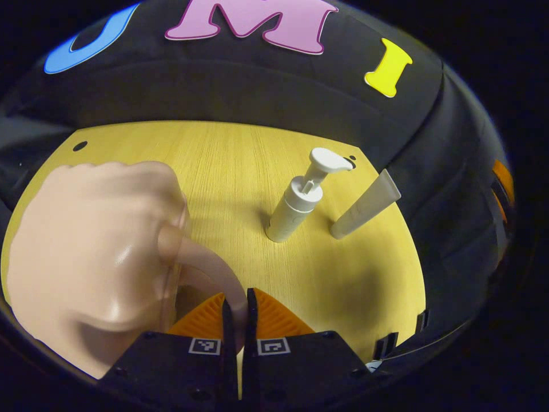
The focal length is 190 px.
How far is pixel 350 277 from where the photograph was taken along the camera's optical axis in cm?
30.9

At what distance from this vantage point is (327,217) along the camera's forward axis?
38.4 cm

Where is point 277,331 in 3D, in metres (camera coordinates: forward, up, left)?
(0.078, -0.076, -0.005)

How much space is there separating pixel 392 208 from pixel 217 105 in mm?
610

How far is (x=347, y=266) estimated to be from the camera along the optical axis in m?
0.323

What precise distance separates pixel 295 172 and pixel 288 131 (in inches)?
8.28

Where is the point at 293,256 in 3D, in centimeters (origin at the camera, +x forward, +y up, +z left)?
(30.6, -9.7, -3.5)

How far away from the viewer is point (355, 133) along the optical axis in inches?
22.17

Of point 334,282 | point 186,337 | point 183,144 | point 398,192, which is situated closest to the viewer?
point 186,337

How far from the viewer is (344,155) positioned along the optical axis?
58.1cm

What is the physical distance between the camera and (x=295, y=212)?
0.238m

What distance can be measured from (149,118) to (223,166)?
329 mm

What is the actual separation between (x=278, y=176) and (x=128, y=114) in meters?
0.501

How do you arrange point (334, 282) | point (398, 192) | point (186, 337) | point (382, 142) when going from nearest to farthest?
1. point (186, 337)
2. point (398, 192)
3. point (334, 282)
4. point (382, 142)

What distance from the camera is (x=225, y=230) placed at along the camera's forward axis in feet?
0.982

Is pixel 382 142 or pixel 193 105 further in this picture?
pixel 382 142

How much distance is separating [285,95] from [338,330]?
23.69 inches

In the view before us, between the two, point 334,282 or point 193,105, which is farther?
point 193,105

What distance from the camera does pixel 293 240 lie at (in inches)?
12.83

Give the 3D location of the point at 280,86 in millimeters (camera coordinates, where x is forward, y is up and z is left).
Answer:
(377, 344, -30)

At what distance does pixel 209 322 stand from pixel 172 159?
39.0cm

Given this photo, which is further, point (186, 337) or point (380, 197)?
point (380, 197)

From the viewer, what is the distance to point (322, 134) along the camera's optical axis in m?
0.568
